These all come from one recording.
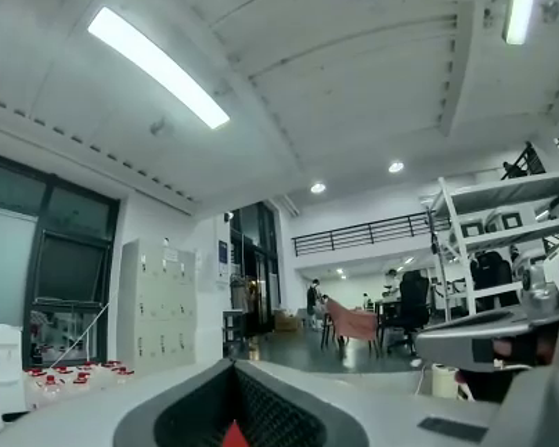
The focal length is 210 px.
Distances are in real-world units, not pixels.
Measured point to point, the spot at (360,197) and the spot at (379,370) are 6.17 m apart.
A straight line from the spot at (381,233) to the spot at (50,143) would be 7.93 m long.
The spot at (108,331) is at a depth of 1.67 m.
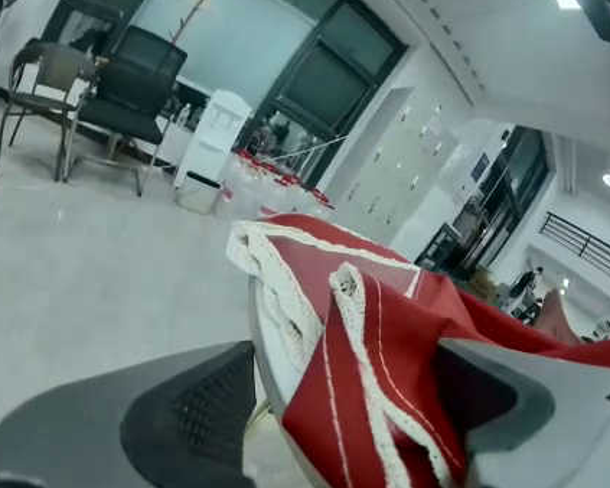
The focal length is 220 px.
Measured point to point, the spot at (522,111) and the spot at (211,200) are 3.44 m apart.
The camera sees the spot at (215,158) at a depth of 1.63 m.
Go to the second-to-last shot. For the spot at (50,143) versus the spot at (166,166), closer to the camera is the spot at (50,143).
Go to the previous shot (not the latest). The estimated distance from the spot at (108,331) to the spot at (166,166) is 2.23 m.
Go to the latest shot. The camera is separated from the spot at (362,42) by 1.83 m.
